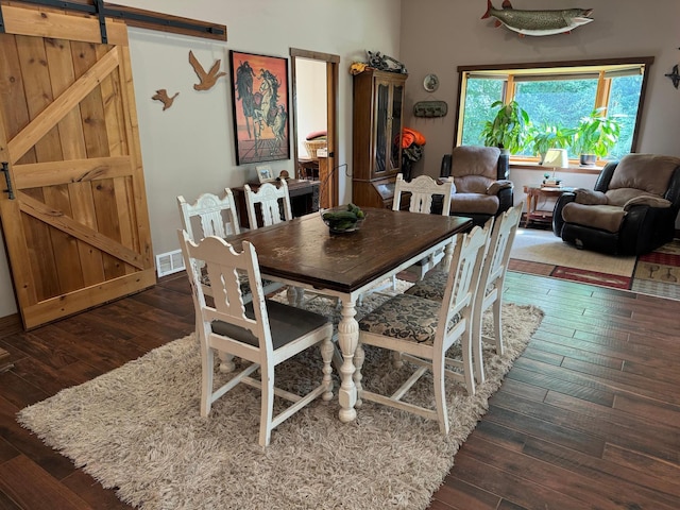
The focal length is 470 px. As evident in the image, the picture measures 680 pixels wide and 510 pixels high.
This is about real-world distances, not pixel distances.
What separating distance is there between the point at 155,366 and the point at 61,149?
1675 mm

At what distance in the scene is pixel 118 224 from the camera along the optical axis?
3617 mm

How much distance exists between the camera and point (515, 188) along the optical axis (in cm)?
668

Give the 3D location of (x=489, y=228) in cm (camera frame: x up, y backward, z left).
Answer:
(11, -207, -66)

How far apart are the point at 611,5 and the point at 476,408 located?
18.2 ft

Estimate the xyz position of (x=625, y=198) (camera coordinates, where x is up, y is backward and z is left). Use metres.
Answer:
(0.62, -5.14, -3.12)

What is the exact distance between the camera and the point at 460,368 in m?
2.58

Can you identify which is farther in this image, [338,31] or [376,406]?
[338,31]

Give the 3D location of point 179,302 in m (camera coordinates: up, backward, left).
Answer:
(-0.36, -3.60, 1.23)

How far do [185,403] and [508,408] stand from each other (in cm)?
160

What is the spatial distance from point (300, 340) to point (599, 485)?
4.34 ft

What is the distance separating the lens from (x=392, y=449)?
6.56 feet

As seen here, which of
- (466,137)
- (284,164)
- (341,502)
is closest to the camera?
(341,502)

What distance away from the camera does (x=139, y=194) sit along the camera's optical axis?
368 centimetres

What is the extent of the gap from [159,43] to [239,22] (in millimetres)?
958

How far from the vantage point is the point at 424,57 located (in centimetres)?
687

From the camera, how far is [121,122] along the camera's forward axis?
11.5 ft

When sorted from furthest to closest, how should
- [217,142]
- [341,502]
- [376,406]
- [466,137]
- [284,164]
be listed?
1. [466,137]
2. [284,164]
3. [217,142]
4. [376,406]
5. [341,502]

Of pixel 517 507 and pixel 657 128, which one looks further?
pixel 657 128

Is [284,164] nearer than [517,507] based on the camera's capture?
No

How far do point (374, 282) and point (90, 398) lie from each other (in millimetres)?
1568

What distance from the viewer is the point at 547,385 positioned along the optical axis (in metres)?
2.52

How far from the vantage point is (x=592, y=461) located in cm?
196
